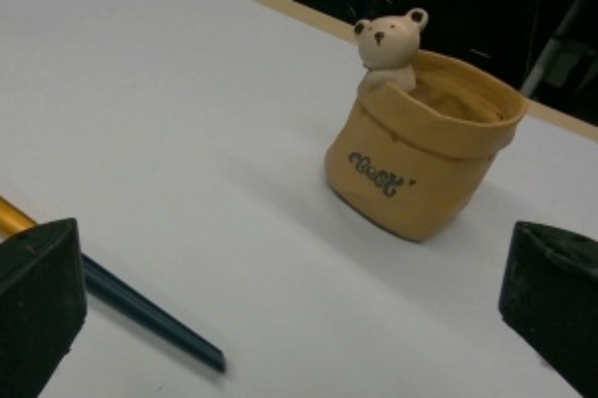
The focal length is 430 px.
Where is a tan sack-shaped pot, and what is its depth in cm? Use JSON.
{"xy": [418, 149], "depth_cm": 20.1}
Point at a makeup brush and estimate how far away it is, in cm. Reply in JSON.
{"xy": [137, 303], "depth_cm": 17.8}
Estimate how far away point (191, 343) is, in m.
0.169
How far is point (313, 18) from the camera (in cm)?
53.2
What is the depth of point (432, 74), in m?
0.241
